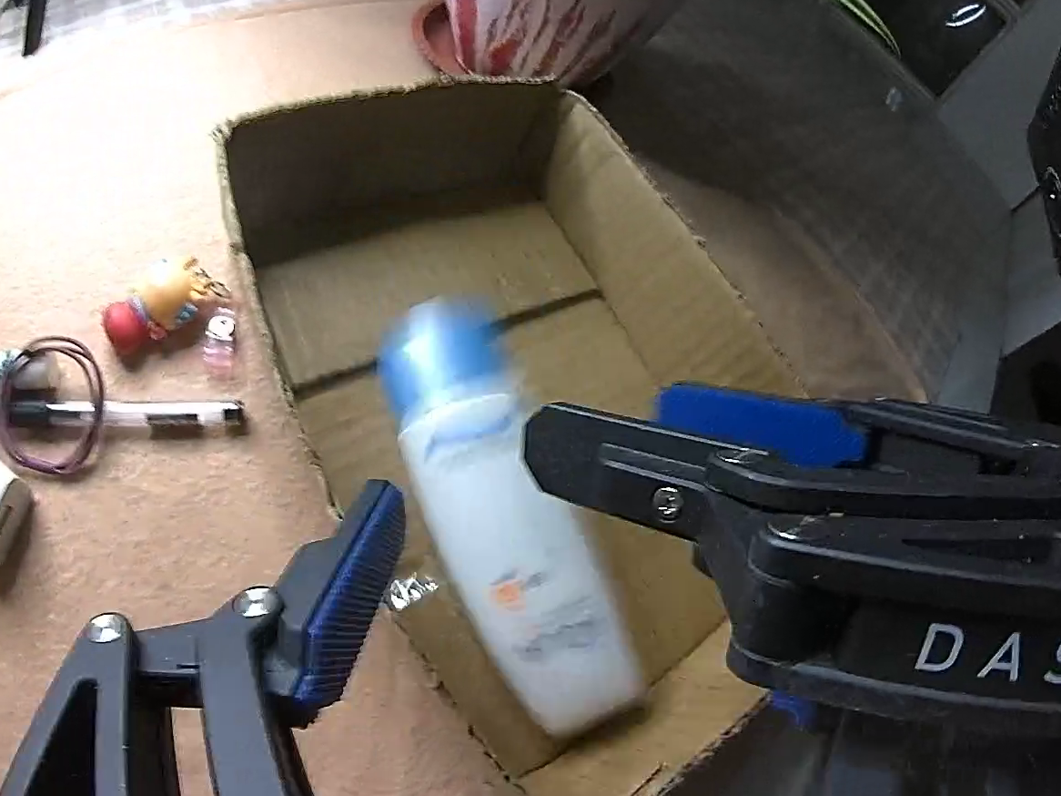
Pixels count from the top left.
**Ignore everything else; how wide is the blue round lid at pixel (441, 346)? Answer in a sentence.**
A gripper closing on the blue round lid at pixel (441, 346) needs an opening of about 4.4 cm.

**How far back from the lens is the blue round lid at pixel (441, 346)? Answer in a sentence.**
Looking through the camera, the blue round lid at pixel (441, 346) is about 18.4 cm away.

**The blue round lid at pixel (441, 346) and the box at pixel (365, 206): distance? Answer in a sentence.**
The distance from the blue round lid at pixel (441, 346) to the box at pixel (365, 206) is 10.2 cm.

